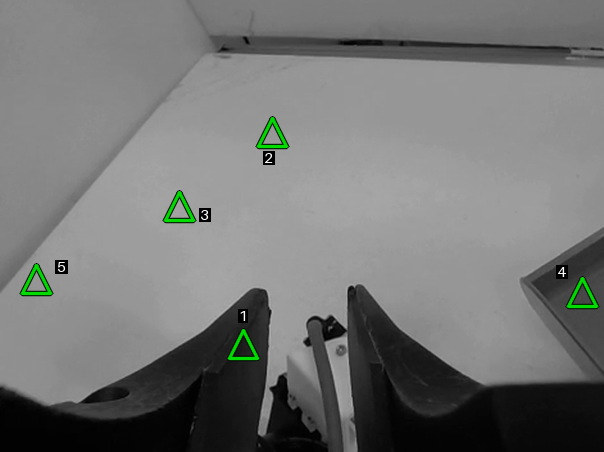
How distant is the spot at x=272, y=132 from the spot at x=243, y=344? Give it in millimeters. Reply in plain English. About 616mm.
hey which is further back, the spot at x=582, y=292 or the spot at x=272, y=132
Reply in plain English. The spot at x=272, y=132 is the farther one.
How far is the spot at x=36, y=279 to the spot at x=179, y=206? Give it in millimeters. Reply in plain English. Roughly 225mm in a straight line.
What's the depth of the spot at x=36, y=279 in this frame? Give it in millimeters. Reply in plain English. The depth is 702mm.
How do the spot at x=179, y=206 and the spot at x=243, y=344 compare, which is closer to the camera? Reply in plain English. The spot at x=243, y=344 sits closer.
